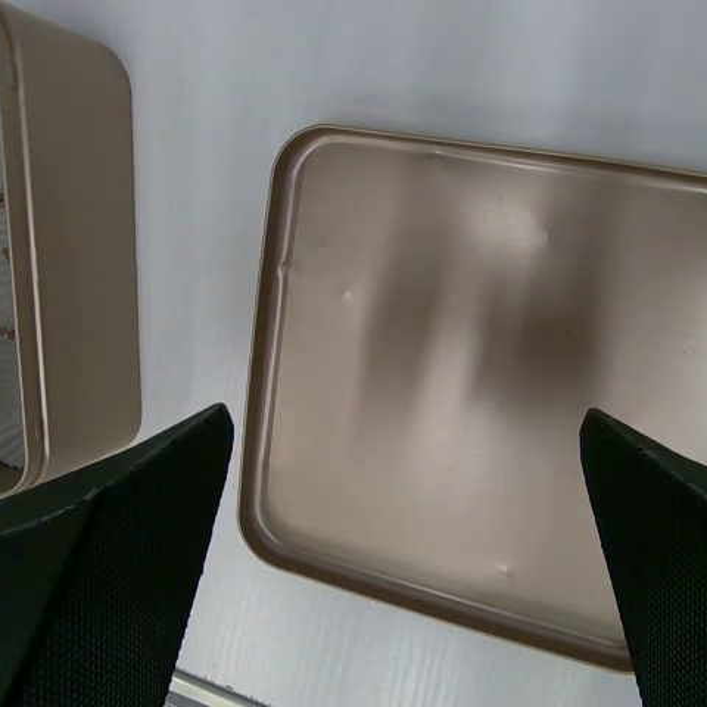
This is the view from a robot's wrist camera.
left or right of the jaws: the tray near <463, 295> -> Right
gripper pushed 40 millimetres where it points... still short of the tray near <463, 295>? Answer yes or no. -> Yes
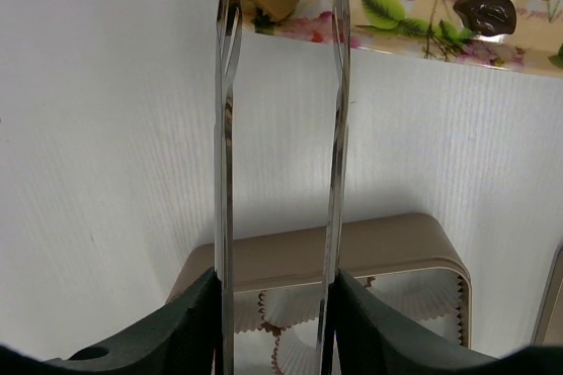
left or right of the jaws: the chocolate near <487, 13> -> Right
gripper pushed 52 millimetres where it points... still short of the chocolate near <487, 13>? Answer yes or no. -> Yes
